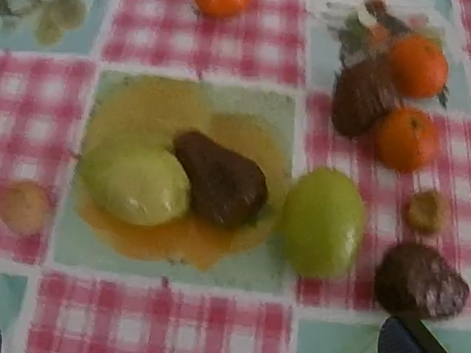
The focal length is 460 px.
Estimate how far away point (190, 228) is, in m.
0.220
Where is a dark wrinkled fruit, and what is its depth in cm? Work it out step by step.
Location: (229, 189)
Edges: (196, 215), (231, 150)
Apparent size = √((231 - 196)² + (215 - 150)²) = 74 px
Actual size ≈ 3.4 cm
Depth = focal length · actual size / apparent size = 460 · 3.4 / 74 = 21.1 cm
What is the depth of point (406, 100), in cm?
24.7
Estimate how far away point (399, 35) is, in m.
0.270
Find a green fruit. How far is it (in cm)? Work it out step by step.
Location: (323, 217)
Edges: (323, 168), (323, 277)
Apparent size = 277 - 168 = 109 px
Actual size ≈ 4.8 cm
Depth = focal length · actual size / apparent size = 460 · 4.8 / 109 = 20.3 cm
